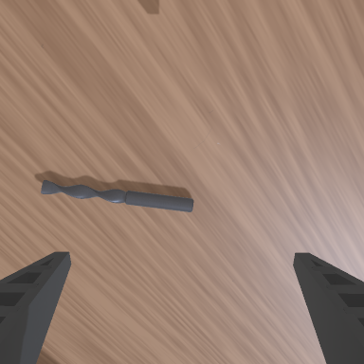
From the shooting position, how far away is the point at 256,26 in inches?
6.09

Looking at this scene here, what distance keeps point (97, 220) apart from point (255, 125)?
0.109 m

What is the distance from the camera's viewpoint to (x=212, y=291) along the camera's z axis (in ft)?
0.746

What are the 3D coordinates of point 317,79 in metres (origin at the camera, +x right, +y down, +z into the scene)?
(0.066, -0.050, 0.164)

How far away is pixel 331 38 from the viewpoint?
0.156m

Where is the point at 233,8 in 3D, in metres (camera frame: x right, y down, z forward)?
(0.023, -0.078, 0.152)

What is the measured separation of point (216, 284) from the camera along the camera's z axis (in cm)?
22.5

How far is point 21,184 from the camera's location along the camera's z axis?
0.195 metres

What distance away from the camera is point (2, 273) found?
8.89 inches

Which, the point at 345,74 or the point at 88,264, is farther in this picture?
the point at 88,264

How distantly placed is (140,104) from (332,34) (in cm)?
9.7

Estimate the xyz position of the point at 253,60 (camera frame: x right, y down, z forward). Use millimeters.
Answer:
(34, -59, 161)

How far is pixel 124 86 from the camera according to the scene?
169 millimetres

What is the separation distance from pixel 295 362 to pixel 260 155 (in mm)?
176

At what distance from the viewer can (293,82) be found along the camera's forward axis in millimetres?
165

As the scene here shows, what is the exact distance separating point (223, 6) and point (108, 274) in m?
0.172

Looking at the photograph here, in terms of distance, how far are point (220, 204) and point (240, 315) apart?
0.092m

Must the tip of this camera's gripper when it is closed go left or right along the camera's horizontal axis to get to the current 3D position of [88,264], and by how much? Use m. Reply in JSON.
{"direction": "left", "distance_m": 0.061}

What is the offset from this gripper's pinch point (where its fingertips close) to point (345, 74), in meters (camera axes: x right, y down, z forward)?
(0.079, -0.079, 0.047)

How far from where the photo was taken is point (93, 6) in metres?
0.153

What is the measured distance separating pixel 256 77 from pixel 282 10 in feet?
0.100
